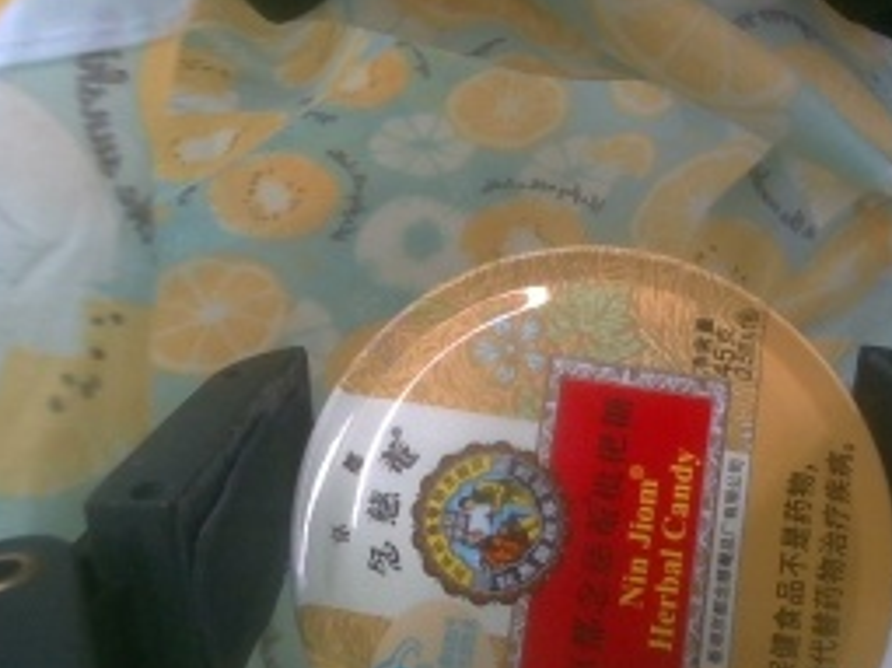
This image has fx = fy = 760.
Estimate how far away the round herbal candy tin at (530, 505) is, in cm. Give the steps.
True size ≈ 5.9 cm
Opposite edges: (299, 505), (890, 505)
Apparent size = 890 − 299 = 591 px
Distance from the camera = focal length × true size / apparent size = 760 × 5.9 / 591 = 7.6 cm
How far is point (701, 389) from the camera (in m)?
0.08
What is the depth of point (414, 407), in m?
0.08
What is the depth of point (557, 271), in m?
0.08
